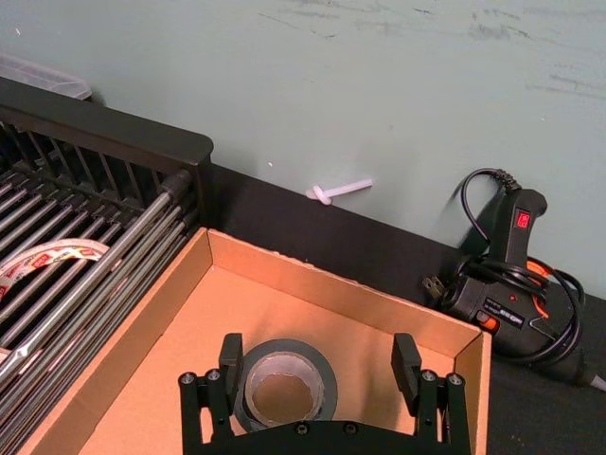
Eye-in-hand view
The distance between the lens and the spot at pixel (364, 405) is 22.9 centimetres.
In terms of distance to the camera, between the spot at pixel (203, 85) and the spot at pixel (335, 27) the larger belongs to the spot at pixel (203, 85).
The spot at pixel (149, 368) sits 23.5 centimetres from the camera.
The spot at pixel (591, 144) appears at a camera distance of 23.2 centimetres.
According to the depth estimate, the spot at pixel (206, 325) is 25.7 centimetres from the camera.
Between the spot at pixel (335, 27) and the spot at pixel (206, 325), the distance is 22.0 centimetres.
